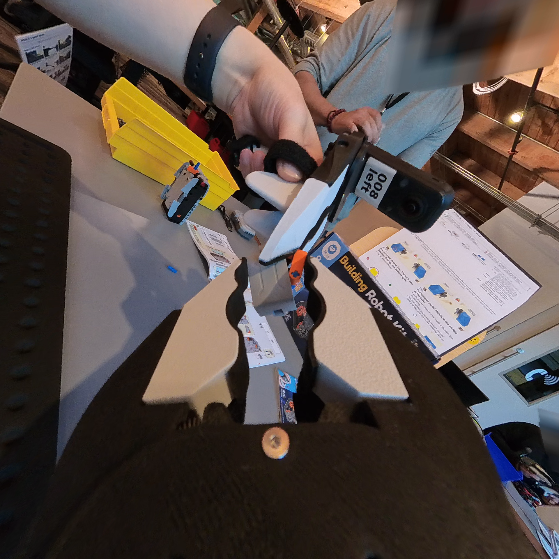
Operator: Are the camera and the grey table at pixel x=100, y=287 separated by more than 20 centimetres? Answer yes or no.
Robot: Yes.
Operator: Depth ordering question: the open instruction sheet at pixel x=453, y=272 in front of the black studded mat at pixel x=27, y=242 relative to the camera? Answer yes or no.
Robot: No.
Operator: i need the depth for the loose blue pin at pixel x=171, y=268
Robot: Roughly 39.1 centimetres.
